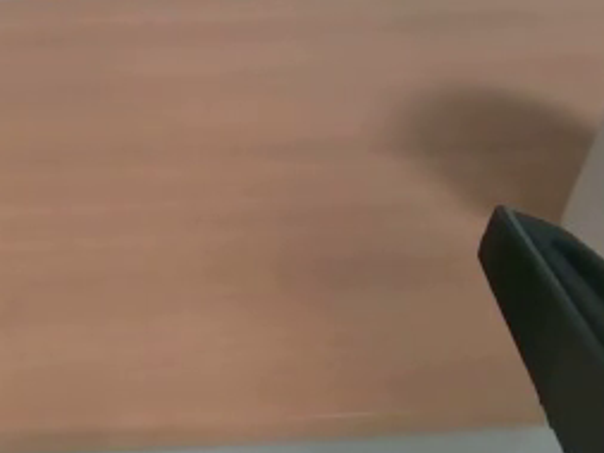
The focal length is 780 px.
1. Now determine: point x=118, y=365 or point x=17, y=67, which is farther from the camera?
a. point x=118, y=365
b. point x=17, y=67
b
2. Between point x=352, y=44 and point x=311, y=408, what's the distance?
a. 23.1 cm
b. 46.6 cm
b
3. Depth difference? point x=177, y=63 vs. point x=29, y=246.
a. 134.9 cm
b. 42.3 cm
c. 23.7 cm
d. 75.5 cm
c
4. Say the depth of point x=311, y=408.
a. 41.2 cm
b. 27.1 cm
a
